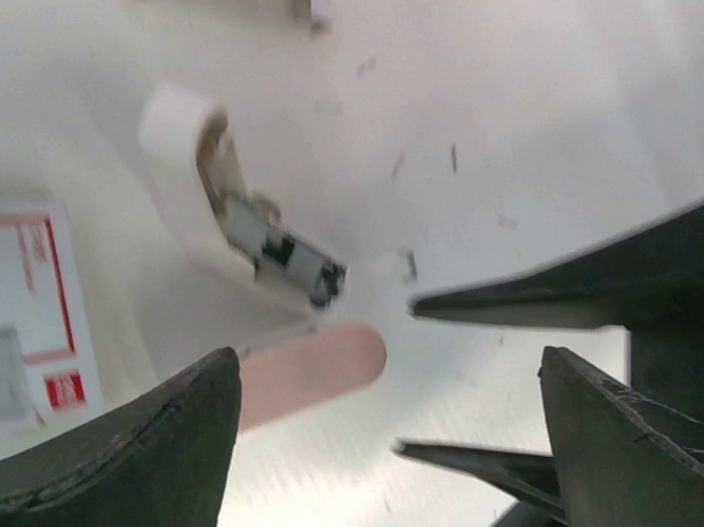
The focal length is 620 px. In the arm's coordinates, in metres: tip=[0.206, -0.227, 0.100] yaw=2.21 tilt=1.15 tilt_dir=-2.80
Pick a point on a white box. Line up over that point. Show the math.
White box: pixel (7, 307)
Where the gripper would land: (250, 377)
Gap right in the picture ≈ -0.078 m
Gap up in the picture ≈ 0.018 m
Picture right, in the arm's axes = (cos(yaw), sin(yaw)) = (cos(2.21), sin(2.21)) = (-0.597, 0.803)
Picture up, in the arm's axes = (-sin(yaw), cos(yaw)) = (-0.803, -0.597)
Move = gap right × picture right + gap up × picture up = -0.078 × (-0.597, 0.803) + 0.018 × (-0.803, -0.597) = (0.032, -0.073) m
New position = tip + move = (0.206, -0.227) + (0.032, -0.073) = (0.238, -0.300) m
Length of the move = √(0.032² + (-0.073)²) = 0.080 m
Already lined up (within 0.02 m)? 0.080 ≥ 0.02, so no
